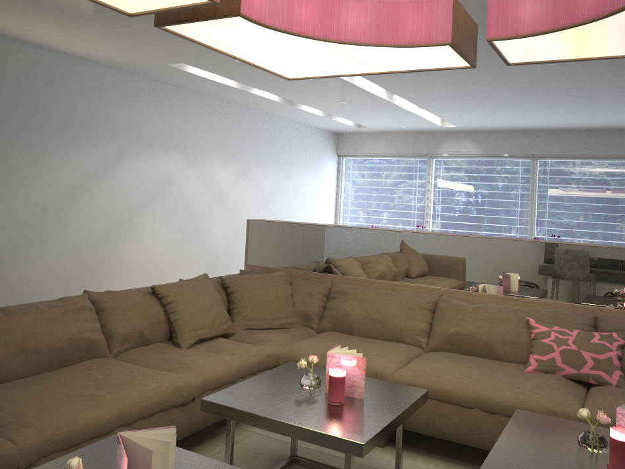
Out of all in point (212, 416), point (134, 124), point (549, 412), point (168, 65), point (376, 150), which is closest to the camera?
point (549, 412)

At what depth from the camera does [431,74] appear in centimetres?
569

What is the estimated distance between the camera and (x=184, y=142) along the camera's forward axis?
725cm

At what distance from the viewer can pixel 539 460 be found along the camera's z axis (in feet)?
6.01

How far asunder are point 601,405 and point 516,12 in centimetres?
166

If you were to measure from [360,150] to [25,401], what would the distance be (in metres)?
9.16

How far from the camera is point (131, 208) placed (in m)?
6.59

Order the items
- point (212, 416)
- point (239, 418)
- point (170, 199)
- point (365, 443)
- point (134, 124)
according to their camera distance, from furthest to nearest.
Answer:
point (170, 199)
point (134, 124)
point (212, 416)
point (239, 418)
point (365, 443)

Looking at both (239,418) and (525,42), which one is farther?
(525,42)

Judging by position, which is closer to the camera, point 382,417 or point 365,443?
point 365,443

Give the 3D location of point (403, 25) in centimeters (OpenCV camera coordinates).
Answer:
(42, -96, 260)

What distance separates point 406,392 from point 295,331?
1.15m

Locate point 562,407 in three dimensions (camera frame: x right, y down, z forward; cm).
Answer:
(102, 70, 244)

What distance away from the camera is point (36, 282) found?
5.61 m

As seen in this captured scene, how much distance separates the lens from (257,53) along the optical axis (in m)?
2.89

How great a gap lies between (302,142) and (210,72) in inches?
152

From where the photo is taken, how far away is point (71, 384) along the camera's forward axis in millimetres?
2312

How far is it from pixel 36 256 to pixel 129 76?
7.28ft

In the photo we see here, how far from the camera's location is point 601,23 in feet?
7.14

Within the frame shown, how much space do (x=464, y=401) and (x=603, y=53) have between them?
5.53ft

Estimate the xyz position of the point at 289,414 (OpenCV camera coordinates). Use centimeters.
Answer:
(-8, 63, 209)

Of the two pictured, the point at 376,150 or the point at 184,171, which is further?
the point at 376,150

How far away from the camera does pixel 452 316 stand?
3184mm
